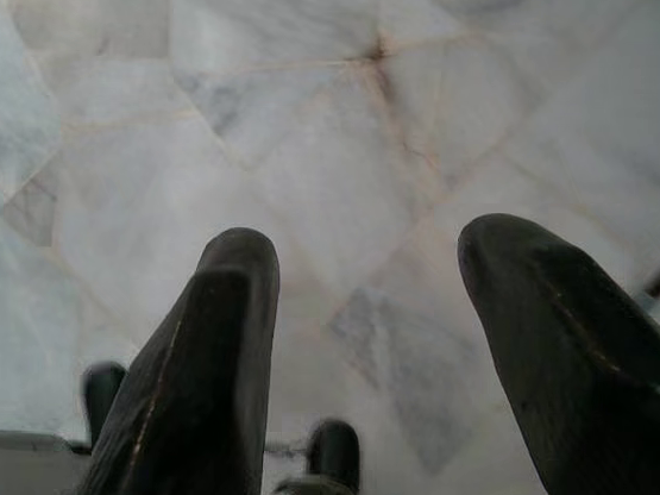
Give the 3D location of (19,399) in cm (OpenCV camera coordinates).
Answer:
(-43.9, 21.4, 66.5)

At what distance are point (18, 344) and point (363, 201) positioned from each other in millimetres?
533

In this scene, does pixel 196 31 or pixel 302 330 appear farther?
pixel 196 31

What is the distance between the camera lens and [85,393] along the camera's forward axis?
2.129 feet

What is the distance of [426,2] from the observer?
0.73 m

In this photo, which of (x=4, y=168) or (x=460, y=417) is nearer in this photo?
(x=460, y=417)

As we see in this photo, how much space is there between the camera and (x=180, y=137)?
2.320 ft

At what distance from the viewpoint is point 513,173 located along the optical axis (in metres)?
0.69

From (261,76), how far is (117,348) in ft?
1.46

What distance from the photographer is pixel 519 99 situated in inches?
27.77

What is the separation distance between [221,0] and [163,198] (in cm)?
31.9

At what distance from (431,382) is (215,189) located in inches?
15.88

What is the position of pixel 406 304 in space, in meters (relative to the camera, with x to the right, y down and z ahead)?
(0.104, 0.078, 0.663)

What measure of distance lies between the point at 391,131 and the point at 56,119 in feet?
1.65

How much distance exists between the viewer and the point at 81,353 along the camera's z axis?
66.9 centimetres

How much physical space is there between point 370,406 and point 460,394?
0.12 m

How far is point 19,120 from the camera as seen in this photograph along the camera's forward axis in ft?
2.37

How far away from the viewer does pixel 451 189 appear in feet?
2.24

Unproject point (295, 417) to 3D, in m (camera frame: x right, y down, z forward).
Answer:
(-0.047, 0.229, 0.646)

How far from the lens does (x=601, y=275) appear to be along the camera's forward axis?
7.8cm
